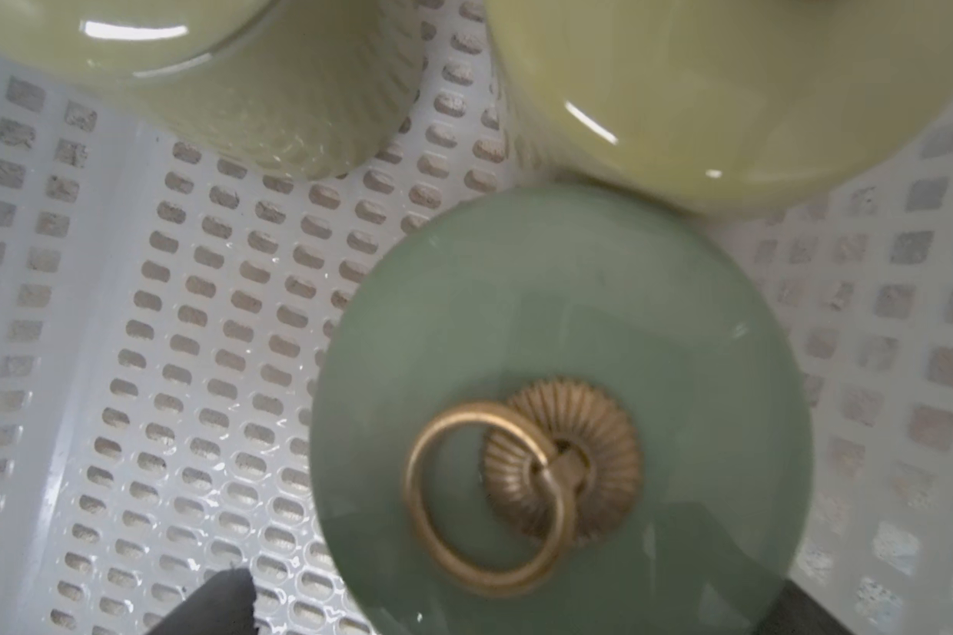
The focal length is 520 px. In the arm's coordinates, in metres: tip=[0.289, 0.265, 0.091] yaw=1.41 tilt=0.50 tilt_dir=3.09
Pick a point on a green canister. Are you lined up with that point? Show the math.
Green canister: pixel (551, 307)
Going straight down, the gripper lands at: (503, 590)
Error right in the image ~ 0.008 m
Error up in the image ~ 0.048 m
Image right, in the arm's axes = (cos(yaw), sin(yaw)) = (cos(1.41), sin(1.41)) = (0.160, 0.987)
Image up, in the arm's axes = (-sin(yaw), cos(yaw)) = (-0.987, 0.160)
Move = error right * image right + error up * image up = 0.008 * (0.160, 0.987) + 0.048 * (-0.987, 0.160) = (-0.046, 0.016) m
Goal = tip + move = (0.289, 0.265) + (-0.046, 0.016) = (0.243, 0.281) m
Distance to move = sqrt((-0.046)**2 + 0.016**2) = 0.049 m
Lined up (within 0.02 m)? 0.049 >= 0.02, so no
